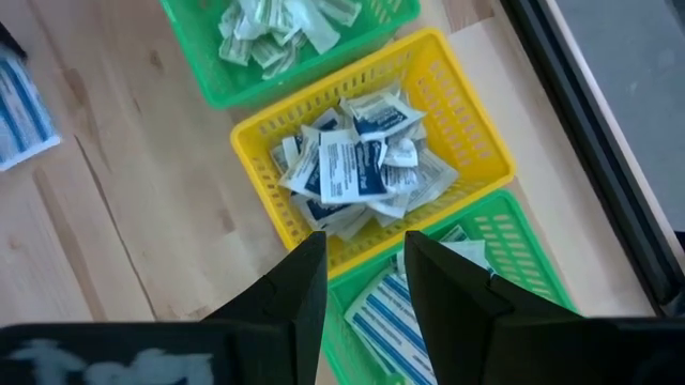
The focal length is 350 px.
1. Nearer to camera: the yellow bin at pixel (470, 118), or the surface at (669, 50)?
the yellow bin at pixel (470, 118)
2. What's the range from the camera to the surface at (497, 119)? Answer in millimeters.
280 mm
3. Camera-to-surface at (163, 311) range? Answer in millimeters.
271 mm
